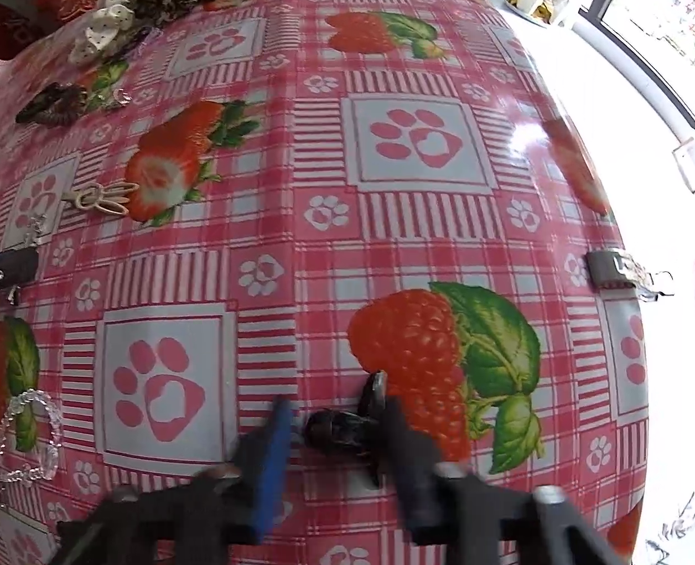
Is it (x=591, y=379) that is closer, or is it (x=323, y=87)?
(x=591, y=379)

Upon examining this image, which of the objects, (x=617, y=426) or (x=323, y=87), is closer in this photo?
(x=617, y=426)

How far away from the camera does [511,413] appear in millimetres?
124

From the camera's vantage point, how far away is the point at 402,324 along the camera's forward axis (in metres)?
0.135

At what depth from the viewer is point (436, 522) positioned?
59 mm

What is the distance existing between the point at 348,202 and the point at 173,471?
0.142m

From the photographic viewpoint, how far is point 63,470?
0.108m

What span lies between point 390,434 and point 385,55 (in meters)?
0.225

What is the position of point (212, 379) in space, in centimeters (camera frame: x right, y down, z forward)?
(-5.5, 3.9, 12.7)

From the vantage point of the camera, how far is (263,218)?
15.0cm

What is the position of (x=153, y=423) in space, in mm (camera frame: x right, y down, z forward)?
(-83, 59, 120)

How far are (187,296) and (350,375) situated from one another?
78mm

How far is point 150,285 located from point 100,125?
6.00 inches

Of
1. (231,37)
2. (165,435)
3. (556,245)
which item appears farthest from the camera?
(231,37)

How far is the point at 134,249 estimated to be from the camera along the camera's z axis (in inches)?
5.74

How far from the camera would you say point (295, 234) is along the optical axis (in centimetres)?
14.7

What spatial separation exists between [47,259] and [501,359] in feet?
0.823

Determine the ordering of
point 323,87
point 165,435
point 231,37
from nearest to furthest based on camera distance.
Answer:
point 165,435 < point 323,87 < point 231,37

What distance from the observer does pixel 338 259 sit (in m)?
0.144

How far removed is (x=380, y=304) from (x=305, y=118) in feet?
0.362

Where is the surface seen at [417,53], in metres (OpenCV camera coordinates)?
(0.050, -0.162, 0.196)

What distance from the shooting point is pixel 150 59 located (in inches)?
8.09

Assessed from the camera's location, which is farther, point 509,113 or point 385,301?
point 509,113
